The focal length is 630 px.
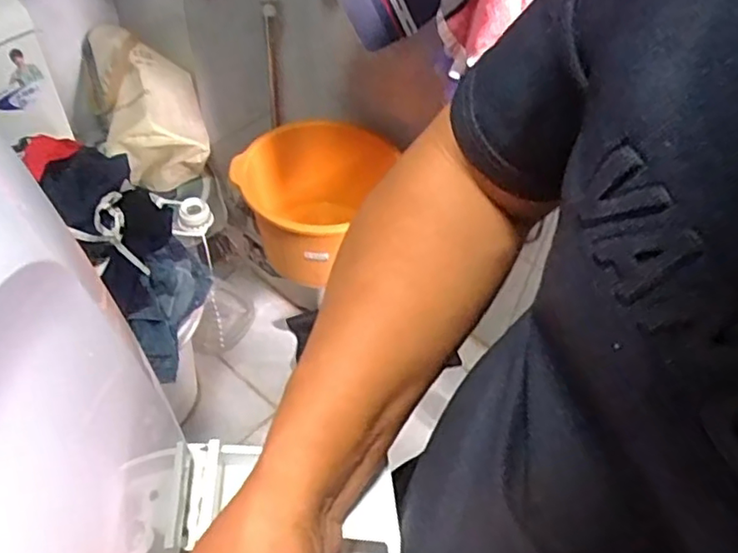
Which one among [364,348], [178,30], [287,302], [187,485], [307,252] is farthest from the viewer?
[287,302]

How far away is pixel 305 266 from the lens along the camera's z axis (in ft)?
4.189

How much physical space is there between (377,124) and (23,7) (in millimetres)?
664

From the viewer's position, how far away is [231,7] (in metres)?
1.108

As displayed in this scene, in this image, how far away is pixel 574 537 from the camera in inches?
9.60

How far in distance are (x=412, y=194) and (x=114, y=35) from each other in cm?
97.0

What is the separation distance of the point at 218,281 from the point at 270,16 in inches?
22.82

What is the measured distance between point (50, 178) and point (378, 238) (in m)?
0.580

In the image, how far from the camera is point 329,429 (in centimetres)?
32.6

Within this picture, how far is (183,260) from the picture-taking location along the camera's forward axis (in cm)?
107.0

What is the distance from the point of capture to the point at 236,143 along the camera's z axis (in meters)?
1.398

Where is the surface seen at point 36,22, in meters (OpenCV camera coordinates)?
(-0.576, -0.443, 1.043)

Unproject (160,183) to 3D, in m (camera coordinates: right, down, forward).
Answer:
(-0.435, -0.195, 1.280)

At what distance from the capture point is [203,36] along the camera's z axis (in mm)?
1140

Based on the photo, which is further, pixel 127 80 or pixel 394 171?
pixel 127 80

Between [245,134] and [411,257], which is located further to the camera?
[245,134]

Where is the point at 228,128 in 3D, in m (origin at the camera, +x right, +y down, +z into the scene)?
(-0.307, -0.323, 1.352)

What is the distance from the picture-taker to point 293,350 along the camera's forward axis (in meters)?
1.533

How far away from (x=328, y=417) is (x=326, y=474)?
2.8 centimetres

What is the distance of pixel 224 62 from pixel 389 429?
1.040m

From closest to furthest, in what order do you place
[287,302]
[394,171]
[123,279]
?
[394,171]
[123,279]
[287,302]

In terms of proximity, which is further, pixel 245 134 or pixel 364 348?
pixel 245 134

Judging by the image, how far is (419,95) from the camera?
1.164 metres
